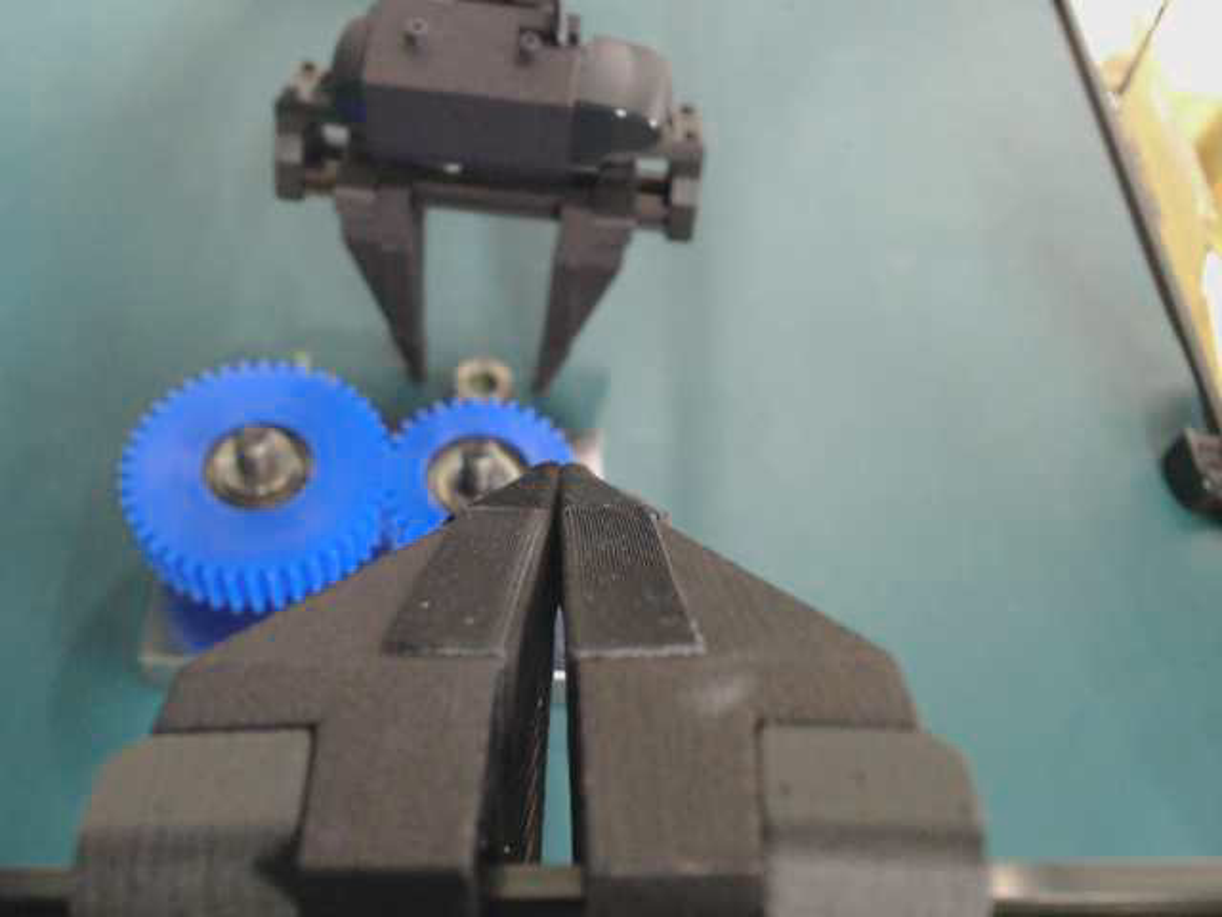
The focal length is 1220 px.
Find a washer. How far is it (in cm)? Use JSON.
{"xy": [484, 377], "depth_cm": 48.7}
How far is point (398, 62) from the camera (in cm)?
34.5
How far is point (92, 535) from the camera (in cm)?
43.0
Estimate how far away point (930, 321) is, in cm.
53.1
